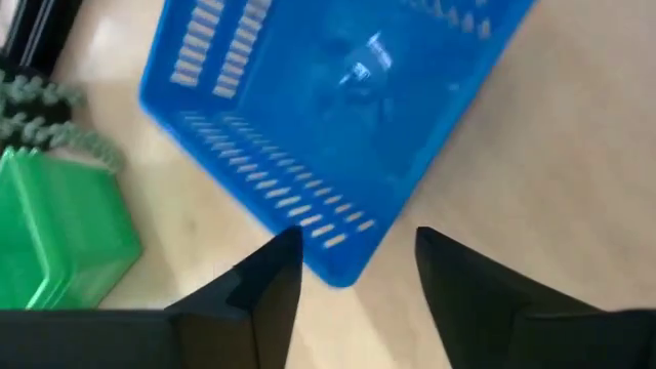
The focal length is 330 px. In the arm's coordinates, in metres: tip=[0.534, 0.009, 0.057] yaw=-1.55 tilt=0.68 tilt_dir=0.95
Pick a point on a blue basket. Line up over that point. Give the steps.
Blue basket: pixel (311, 93)
Going straight down, the gripper lands at: (361, 245)
Offset right in the picture ≈ -0.055 m
Offset up in the picture ≈ 0.072 m
Picture right, in the arm's axes = (cos(yaw), sin(yaw)) = (cos(-1.55), sin(-1.55)) = (0.021, -1.000)
Picture up, in the arm's axes = (-sin(yaw), cos(yaw)) = (1.000, 0.021)
Move = offset right × picture right + offset up × picture up = -0.055 × (0.021, -1.000) + 0.072 × (1.000, 0.021) = (0.071, 0.057) m
New position = tip + move = (0.534, 0.009) + (0.071, 0.057) = (0.605, 0.066) m
Distance to move = √(0.071² + 0.057²) = 0.091 m
Lined up to begin with (within 0.02 m)? 0.091 ≥ 0.02, so no
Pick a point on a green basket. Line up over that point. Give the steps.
Green basket: pixel (69, 244)
Going straight down, the gripper lands at: (361, 245)
Offset right in the picture ≈ -0.233 m
Offset up in the picture ≈ -0.016 m
Picture right, in the arm's axes = (cos(yaw), sin(yaw)) = (cos(-1.55), sin(-1.55)) = (0.021, -1.000)
Picture up, in the arm's axes = (-sin(yaw), cos(yaw)) = (1.000, 0.021)
Move = offset right × picture right + offset up × picture up = -0.233 × (0.021, -1.000) + (-0.016) × (1.000, 0.021) = (-0.021, 0.233) m
New position = tip + move = (0.534, 0.009) + (-0.021, 0.233) = (0.513, 0.242) m
Distance to move = √((-0.021)² + 0.233²) = 0.234 m
Lined up to begin with (within 0.02 m)? 0.234 ≥ 0.02, so no
